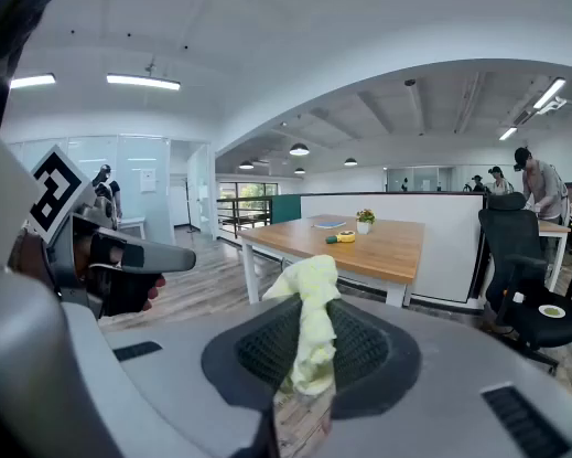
<question>Estimate the distance between the camera and the spot at pixel (323, 115). Use m. Leave out the unit.</question>
<answer>3.86</answer>
<question>Estimate the distance between the camera and the spot at pixel (192, 216). Use m. Leave out the unit.</question>
<answer>5.55</answer>
<question>Order the spot at pixel (363, 294) and the spot at pixel (186, 204) by distance to the camera: which is closest?</question>
<answer>spot at pixel (363, 294)</answer>
<question>Can you estimate how far the spot at pixel (323, 115) is from the spot at pixel (186, 204), in m? Leave out the unit.</question>
<answer>5.26</answer>
<question>Estimate the distance between the camera and the spot at pixel (182, 226). Use m. Leave out the unit.</question>
<answer>5.59</answer>
<question>I need to know: is the spot at pixel (291, 96) over 0.8 m from the camera?</question>
<answer>Yes</answer>
<question>how far away is the spot at pixel (217, 166) from the camera in this shot
Use m. Leave out the unit.</question>
<answer>5.35</answer>
